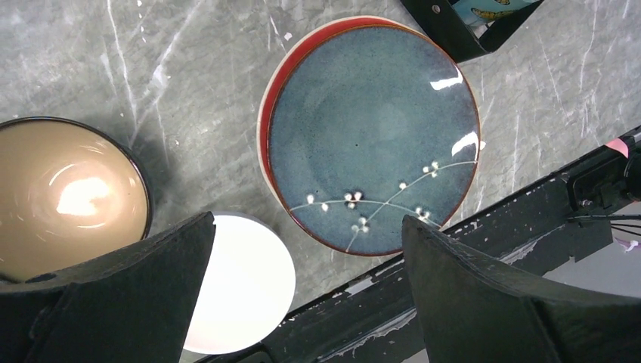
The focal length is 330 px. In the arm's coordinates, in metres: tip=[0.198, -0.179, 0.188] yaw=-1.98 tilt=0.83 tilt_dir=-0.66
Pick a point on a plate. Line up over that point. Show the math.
Plate: at (368, 116)
Going straight down, the gripper lands at: (271, 189)
Gap right in the image: about 0.095 m
Gap up in the image: about 0.067 m
Image right, in the arm's axes = (cos(yaw), sin(yaw)) = (cos(-1.98), sin(-1.98)) = (-0.398, -0.917)
Image up, in the arm's axes = (-sin(yaw), cos(yaw)) = (0.917, -0.398)
Move = gap right * image right + gap up * image up = 0.095 * (-0.398, -0.917) + 0.067 * (0.917, -0.398) = (0.024, -0.114) m
Target = tip + move = (0.198, -0.179) + (0.024, -0.114) = (0.222, -0.293) m
Distance to move = sqrt(0.024^2 + (-0.114)^2) = 0.116 m
Lined up already (within 0.02 m)? 0.116 >= 0.02, so no
